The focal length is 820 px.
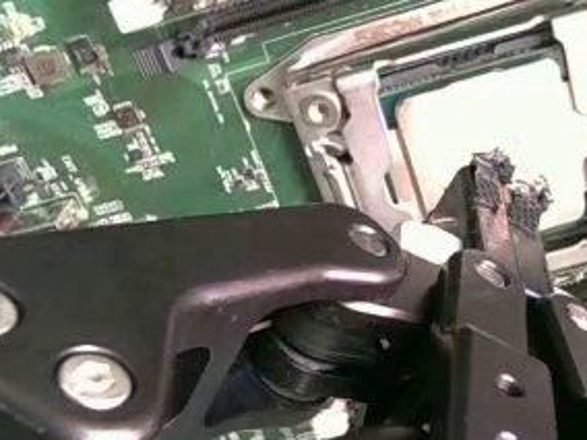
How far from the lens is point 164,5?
172 mm

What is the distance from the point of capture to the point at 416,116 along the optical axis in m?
0.186

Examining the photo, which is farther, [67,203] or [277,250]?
[67,203]

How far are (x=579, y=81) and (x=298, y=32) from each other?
64 mm

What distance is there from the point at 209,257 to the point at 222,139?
0.104m

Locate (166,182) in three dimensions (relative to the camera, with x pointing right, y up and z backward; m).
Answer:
(-0.030, 0.009, -0.208)

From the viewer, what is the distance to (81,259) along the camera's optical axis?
9.2cm

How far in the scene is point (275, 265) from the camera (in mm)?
103

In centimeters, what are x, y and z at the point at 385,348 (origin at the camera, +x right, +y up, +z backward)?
(1.3, -1.8, -11.4)

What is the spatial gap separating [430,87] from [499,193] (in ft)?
0.129

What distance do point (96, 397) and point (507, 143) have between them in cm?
13.4

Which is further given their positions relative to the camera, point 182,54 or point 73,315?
point 182,54

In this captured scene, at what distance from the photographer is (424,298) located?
120mm

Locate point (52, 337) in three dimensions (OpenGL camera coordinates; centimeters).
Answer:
(-2.2, -1.1, -8.1)

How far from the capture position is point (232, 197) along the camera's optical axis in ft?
0.684

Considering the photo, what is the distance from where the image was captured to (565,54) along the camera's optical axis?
176 mm

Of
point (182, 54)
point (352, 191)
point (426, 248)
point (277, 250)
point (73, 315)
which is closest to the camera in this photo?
point (73, 315)

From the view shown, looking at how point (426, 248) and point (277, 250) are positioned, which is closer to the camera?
point (277, 250)

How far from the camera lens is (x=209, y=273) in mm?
97

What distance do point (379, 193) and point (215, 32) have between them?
5.1 centimetres

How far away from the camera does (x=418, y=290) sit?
0.397ft

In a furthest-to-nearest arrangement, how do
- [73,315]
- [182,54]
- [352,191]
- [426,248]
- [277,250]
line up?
[352,191] → [182,54] → [426,248] → [277,250] → [73,315]

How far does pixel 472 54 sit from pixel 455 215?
4.5 centimetres
